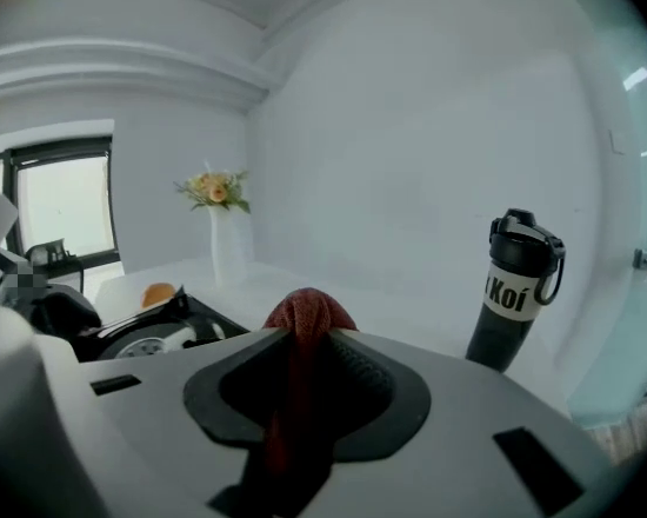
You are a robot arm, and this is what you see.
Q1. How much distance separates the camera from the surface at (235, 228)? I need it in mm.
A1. Maybe 474 mm.

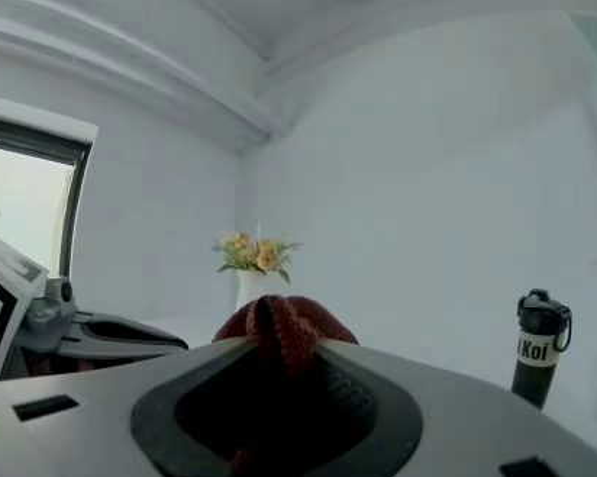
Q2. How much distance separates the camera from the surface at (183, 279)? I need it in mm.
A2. Maybe 1256 mm.

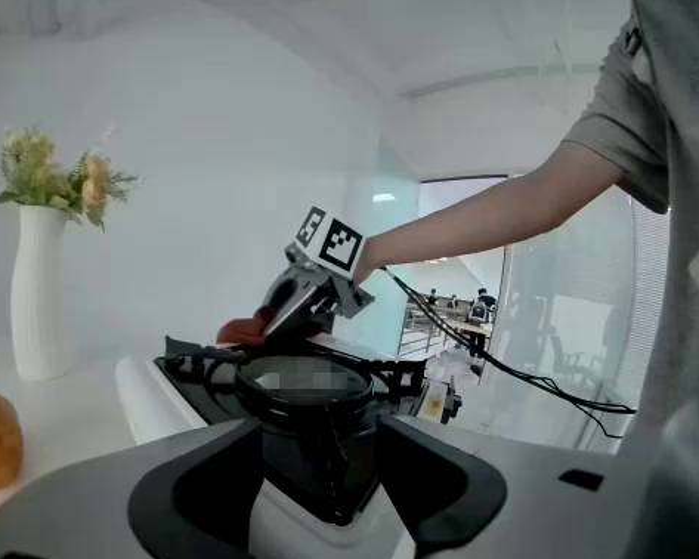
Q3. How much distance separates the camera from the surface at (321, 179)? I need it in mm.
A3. Maybe 1343 mm.

